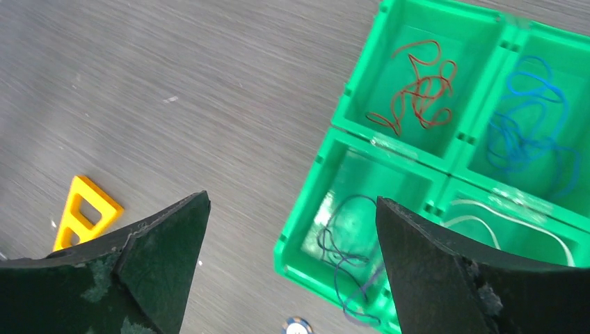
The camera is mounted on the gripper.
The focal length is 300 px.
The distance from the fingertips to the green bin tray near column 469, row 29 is 0.30 m.
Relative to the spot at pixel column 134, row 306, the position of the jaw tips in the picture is higher.
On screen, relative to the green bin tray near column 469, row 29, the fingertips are lower.
